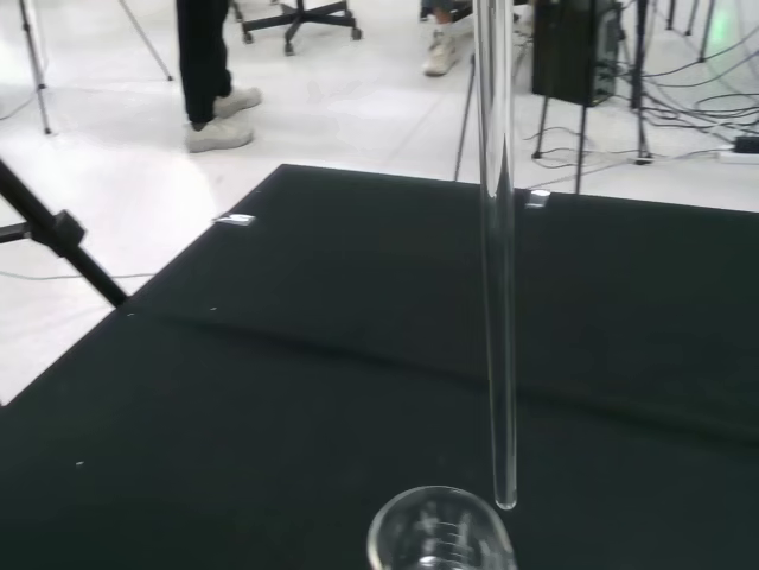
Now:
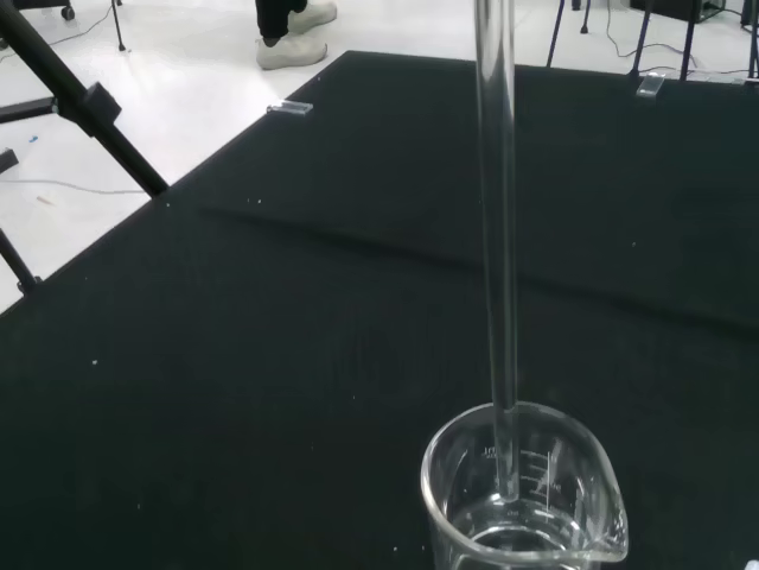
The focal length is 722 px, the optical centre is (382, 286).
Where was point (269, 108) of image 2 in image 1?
[215, 220]
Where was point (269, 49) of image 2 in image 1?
[197, 133]
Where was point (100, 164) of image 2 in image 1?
[28, 249]
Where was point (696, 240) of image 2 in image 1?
[576, 335]
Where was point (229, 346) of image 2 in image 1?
[197, 444]
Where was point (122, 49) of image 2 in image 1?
[48, 132]
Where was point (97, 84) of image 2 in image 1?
[64, 211]
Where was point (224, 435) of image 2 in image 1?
[199, 523]
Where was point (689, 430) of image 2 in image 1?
[572, 495]
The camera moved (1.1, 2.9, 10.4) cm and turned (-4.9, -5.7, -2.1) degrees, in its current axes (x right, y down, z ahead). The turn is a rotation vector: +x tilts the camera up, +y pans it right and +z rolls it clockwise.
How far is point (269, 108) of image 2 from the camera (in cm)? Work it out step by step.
Match in image 1: (215, 220)
Lens distortion: small
Without the rotation = (215, 220) rotated by (4.9, 5.7, 2.1) degrees = (291, 154)
Shift in y = 154 - 108 = 46 px
Pixels from centre = 154 - 286 = -132 px
Depth = (focal length · move down - pixels from centre · move ahead) / shift = (722 · 2.9 - (-132) · 10.4) / 46 = (2093.8 - (-1372.8)) / 46 = 3466.6 / 46 = 75.4 cm
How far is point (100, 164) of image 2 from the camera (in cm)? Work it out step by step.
Match in image 1: (28, 249)
Lens distortion: small
Without the rotation = (28, 249) rotated by (4.9, 5.7, 2.1) degrees = (113, 178)
Shift in y = 178 - 164 = 14 px
Pixels from centre = 178 - 286 = -108 px
Depth = (focal length · move down - pixels from centre · move ahead) / shift = (722 · 2.9 - (-108) · 10.4) / 14 = (2093.8 - (-1123.2)) / 14 = 3217 / 14 = 229.8 cm
